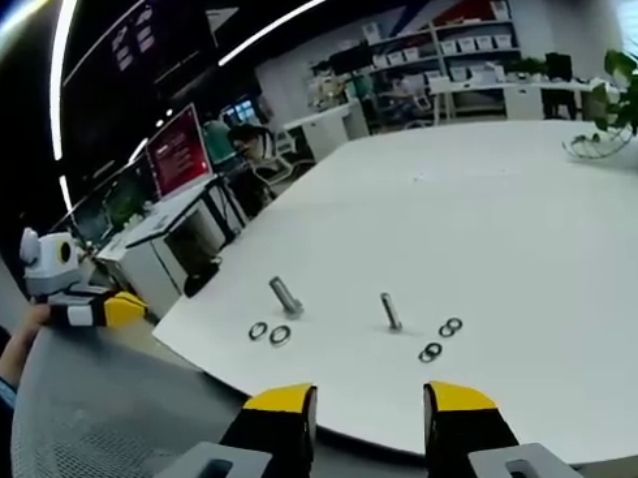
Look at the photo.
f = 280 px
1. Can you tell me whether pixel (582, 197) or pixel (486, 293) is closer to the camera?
pixel (486, 293)
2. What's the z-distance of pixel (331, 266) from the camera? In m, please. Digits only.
0.488
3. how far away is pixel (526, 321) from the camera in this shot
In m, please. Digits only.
0.239
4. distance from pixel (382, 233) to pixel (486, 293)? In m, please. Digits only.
0.244
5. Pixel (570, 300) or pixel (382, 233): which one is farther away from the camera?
pixel (382, 233)
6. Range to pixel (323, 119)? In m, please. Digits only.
3.753
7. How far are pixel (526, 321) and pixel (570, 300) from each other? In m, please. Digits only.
0.073
